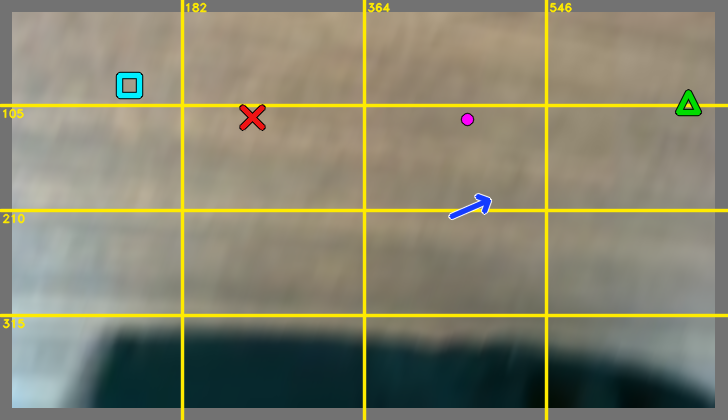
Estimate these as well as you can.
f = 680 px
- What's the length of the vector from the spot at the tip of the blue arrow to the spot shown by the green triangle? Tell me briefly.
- Close to 5.8 cm.
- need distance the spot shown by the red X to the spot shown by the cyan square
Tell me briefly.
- roughly 2.4 cm
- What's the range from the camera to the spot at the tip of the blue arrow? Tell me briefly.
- The spot at the tip of the blue arrow sits about 13.6 cm away.
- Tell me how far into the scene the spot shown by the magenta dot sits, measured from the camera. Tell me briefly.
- The depth is 14.3 cm.
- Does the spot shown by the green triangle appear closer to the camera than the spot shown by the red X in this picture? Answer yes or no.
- no
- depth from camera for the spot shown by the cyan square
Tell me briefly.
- Maybe 12.9 cm.
